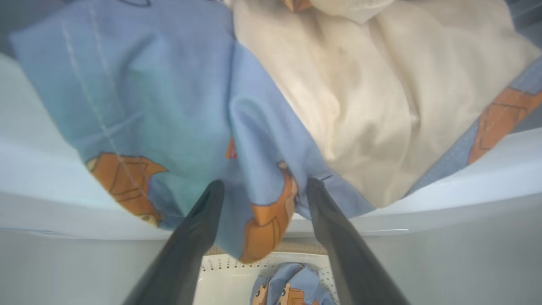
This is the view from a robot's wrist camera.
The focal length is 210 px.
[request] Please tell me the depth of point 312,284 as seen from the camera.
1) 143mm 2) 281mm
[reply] 2
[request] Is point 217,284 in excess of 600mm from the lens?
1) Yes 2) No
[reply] 2
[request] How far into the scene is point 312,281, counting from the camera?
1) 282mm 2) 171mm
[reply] 1
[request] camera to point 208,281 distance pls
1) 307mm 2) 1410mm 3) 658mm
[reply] 1
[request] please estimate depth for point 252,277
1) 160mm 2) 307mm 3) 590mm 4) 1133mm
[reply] 2
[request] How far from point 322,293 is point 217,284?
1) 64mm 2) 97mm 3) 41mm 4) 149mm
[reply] 4
